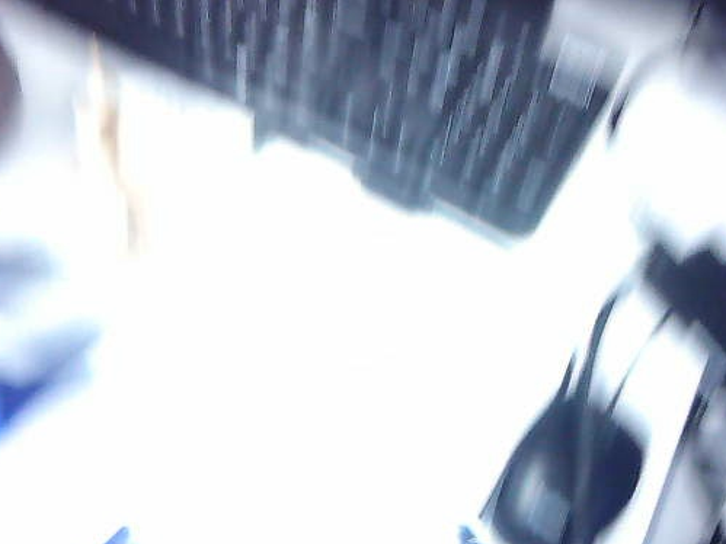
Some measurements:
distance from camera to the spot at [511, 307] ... 40.0 cm
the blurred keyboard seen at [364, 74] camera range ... 42.4 cm
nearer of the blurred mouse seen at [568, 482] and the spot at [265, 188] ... the blurred mouse seen at [568, 482]
